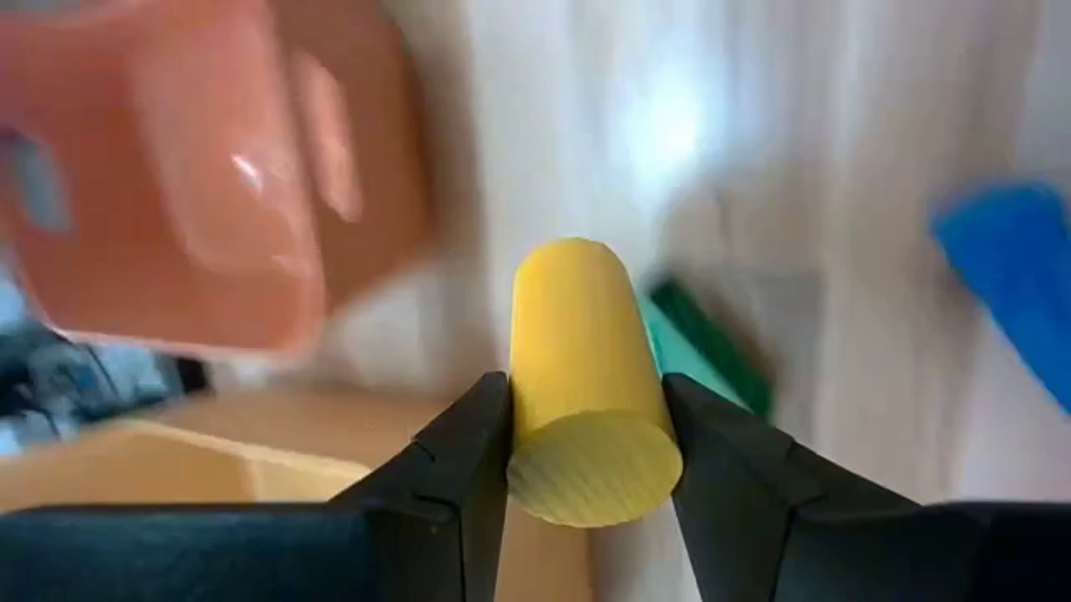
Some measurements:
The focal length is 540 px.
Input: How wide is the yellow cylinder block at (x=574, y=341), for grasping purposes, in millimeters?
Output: 26 mm.
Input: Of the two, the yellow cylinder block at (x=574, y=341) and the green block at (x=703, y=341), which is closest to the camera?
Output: The yellow cylinder block.
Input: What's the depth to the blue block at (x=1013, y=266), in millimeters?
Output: 130 mm.
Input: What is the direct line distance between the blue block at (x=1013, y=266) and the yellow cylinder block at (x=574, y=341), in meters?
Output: 0.116 m.
